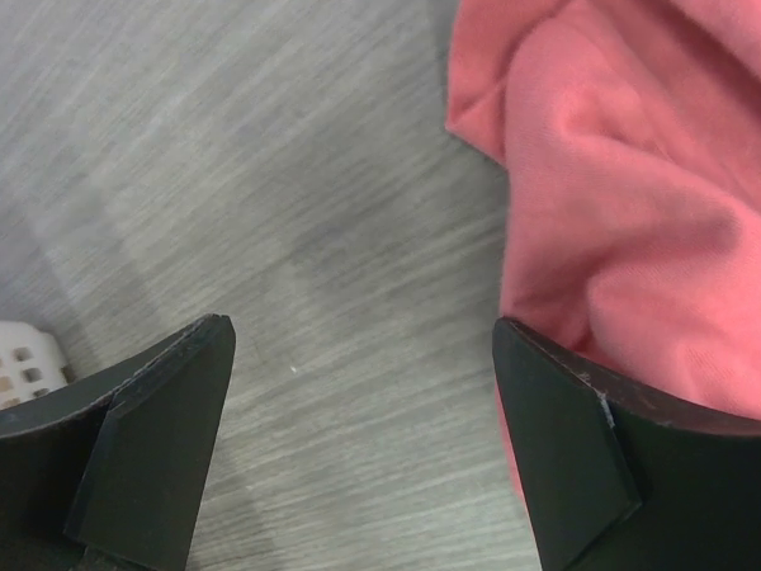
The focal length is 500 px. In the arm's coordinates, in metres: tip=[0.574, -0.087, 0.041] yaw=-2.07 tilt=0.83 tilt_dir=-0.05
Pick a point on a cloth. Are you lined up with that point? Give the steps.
Cloth: at (617, 81)
Where the gripper would land if lowered vertically: (390, 314)
Error right in the picture: about 0.065 m
Error up in the picture: about 0.069 m
Picture right, in the arm's axes = (cos(yaw), sin(yaw)) = (cos(-2.07), sin(-2.07)) = (-0.479, -0.878)
Picture up, in the arm's axes = (-sin(yaw), cos(yaw)) = (0.878, -0.479)
Move = error right * picture right + error up * picture up = 0.065 * (-0.479, -0.878) + 0.069 * (0.878, -0.479) = (0.029, -0.090) m
New position = tip + move = (0.574, -0.087) + (0.029, -0.090) = (0.603, -0.177) m
Length of the move = sqrt(0.029^2 + (-0.090)^2) = 0.095 m
Lined up (within 0.02 m)? 0.095 >= 0.02, so no
